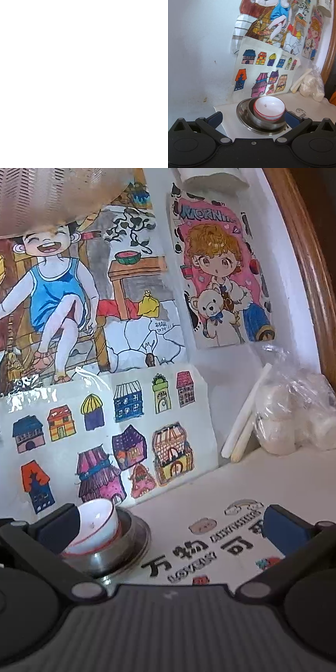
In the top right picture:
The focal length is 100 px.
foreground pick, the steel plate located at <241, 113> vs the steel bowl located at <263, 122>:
the steel bowl
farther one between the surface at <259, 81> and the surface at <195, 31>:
the surface at <259, 81>
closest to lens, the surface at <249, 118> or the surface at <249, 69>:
the surface at <249, 118>
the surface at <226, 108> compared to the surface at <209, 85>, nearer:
the surface at <209, 85>
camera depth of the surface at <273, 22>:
28.3 cm
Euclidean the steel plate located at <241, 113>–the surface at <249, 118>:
3.3 cm
